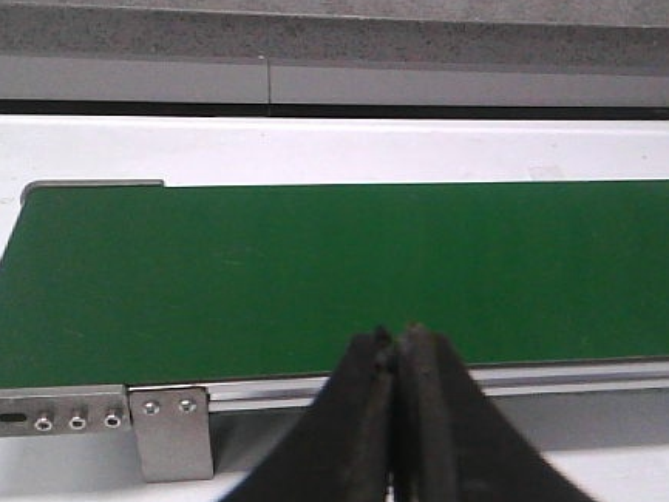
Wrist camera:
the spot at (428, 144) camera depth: 0.638 meters
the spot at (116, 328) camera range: 0.378 meters
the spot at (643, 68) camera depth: 0.639 meters
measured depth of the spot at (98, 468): 0.400 meters
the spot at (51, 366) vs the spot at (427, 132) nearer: the spot at (51, 366)
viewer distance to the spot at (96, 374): 0.356 meters
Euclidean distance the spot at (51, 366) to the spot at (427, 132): 0.391 meters
